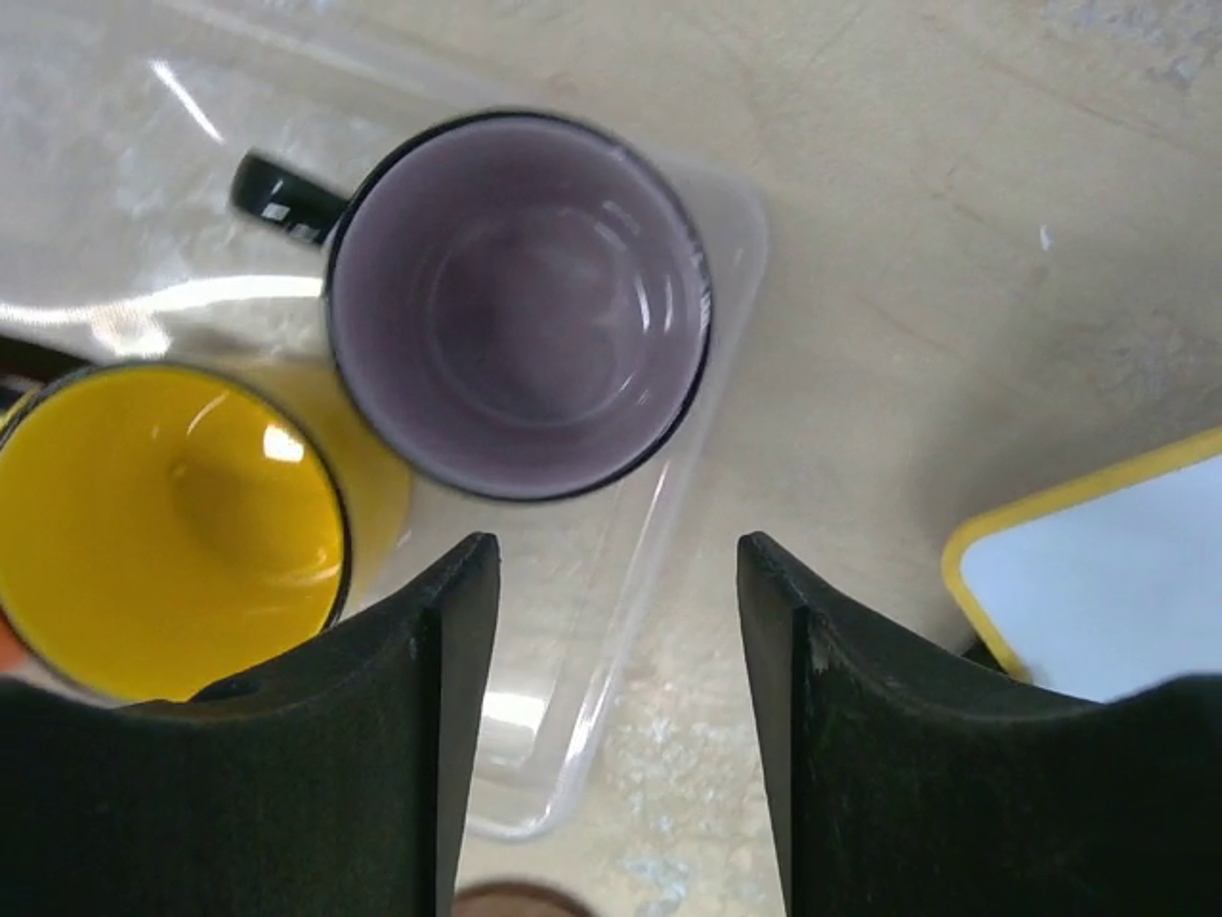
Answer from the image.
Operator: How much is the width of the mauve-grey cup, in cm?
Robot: 8.7
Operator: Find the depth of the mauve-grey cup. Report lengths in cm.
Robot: 24.9
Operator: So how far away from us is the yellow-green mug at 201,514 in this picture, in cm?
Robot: 25.3
